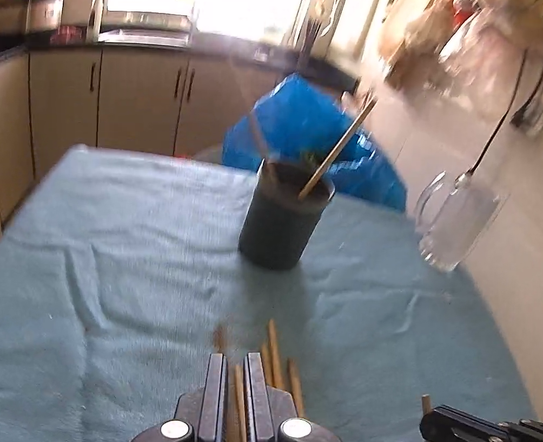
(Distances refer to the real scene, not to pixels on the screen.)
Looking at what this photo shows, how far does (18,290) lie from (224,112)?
1252 mm

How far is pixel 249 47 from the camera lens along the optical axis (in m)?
1.382

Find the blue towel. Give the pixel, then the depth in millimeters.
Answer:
(142, 305), 274 millimeters

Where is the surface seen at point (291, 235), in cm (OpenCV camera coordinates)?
(2.1, 1.5, 34.4)

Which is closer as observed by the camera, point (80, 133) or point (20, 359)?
point (20, 359)

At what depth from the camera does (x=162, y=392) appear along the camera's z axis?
8.52 inches

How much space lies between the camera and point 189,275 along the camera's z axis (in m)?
0.323

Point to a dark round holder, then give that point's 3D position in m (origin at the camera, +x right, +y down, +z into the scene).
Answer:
(283,224), at (0.012, 0.003, 0.333)

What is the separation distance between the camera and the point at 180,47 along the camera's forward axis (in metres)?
1.176

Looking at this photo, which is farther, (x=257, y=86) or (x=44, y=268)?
(x=257, y=86)

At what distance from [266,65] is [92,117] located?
0.778m

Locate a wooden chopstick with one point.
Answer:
[240, 419]

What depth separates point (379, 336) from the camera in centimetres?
33.8

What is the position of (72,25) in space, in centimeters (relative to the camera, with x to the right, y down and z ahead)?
(-104.4, -116.3, 138.2)

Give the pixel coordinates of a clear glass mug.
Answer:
[456,224]

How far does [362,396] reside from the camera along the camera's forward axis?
0.880ft

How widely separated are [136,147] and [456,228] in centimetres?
133.5

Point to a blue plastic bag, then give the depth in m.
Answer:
(310, 132), 0.801 m

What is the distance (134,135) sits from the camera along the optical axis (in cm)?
136.9

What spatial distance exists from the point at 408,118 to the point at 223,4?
1.295 m

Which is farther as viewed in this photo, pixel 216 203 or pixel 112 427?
pixel 216 203

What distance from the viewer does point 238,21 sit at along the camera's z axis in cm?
166.7
